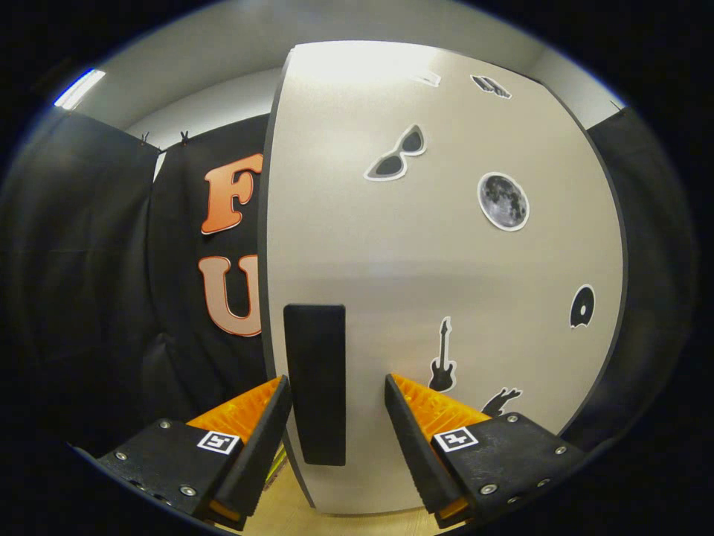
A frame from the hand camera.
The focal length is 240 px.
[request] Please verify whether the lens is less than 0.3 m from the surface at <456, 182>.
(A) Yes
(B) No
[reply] A
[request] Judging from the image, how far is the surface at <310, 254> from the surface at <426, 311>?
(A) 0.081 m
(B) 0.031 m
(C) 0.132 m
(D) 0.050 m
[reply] A
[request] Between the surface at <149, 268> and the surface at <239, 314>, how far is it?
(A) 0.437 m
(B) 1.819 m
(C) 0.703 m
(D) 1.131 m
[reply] A
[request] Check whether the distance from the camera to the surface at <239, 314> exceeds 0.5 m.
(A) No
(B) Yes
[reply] B
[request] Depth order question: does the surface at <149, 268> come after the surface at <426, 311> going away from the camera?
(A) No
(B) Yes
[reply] B
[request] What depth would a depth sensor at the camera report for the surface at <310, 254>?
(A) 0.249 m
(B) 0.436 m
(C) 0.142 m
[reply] C
